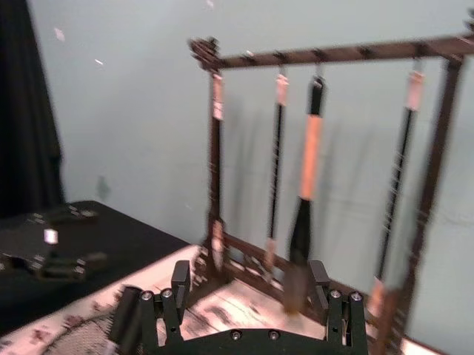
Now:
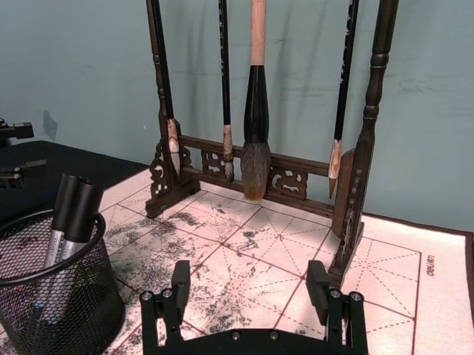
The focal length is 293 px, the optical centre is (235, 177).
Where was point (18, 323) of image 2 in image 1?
out of view
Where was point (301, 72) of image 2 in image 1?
[344, 187]
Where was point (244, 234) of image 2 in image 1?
hidden
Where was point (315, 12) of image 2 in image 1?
[361, 139]
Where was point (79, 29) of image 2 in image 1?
[145, 117]
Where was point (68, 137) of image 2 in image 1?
[118, 202]
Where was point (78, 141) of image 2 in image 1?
[127, 207]
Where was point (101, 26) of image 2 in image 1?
[165, 117]
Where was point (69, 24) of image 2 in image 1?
[137, 112]
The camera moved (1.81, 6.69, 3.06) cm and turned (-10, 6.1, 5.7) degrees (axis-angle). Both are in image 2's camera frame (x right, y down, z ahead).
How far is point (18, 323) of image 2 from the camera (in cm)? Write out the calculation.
In image 1: out of view, so can't triangulate
Depth ≈ 19.0 cm
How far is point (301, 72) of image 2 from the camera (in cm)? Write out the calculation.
In image 1: (344, 187)
Lens distortion: small
Without the rotation = (344, 187) rotated by (10, -6.1, -5.7) degrees = (309, 127)
Disparity in y = 127 - 72 = 55 px
Pixels from centre = 127 - 177 = -50 px
Depth = (focal length · move down - pixels from centre · move ahead) / disparity = (293 · 6.69 - (-50) · 3.06) / 55 = (1960.17 - (-153)) / 55 = 2113.17 / 55 = 38.4 cm
